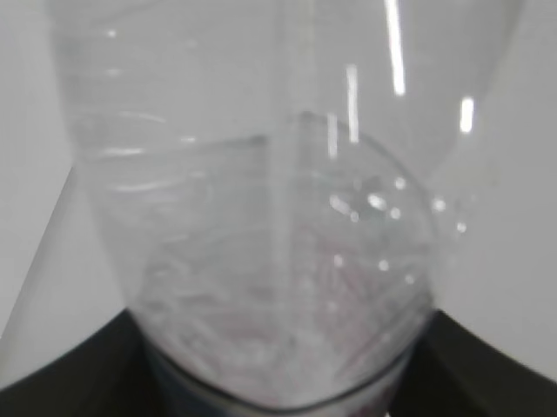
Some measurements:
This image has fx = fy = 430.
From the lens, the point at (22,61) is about 44.0 centimeters away.
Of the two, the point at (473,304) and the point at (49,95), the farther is the point at (49,95).
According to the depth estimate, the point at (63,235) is 48.2 centimeters from the camera.
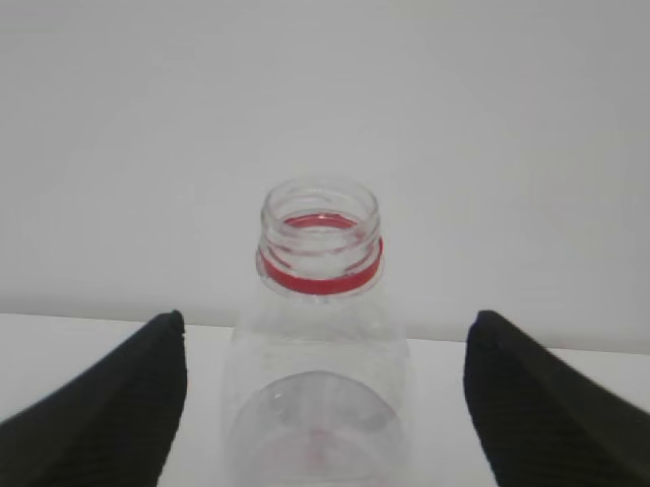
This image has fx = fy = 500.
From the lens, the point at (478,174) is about 31.5 centimeters away.
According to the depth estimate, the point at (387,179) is 32.1 centimeters from the camera.
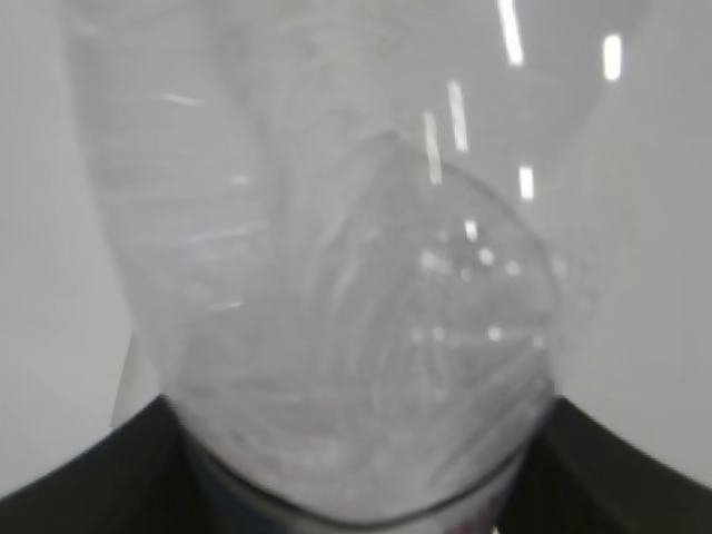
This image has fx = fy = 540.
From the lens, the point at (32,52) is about 41.6 centimeters away.
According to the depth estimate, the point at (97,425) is 46.6 centimeters from the camera.
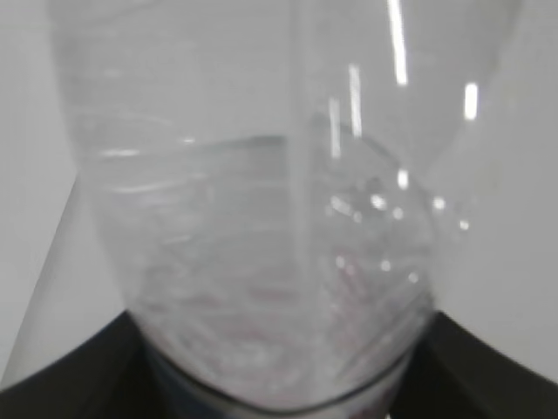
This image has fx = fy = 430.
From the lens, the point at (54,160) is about 49.4 centimeters away.
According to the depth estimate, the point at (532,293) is 31.3 centimeters from the camera.
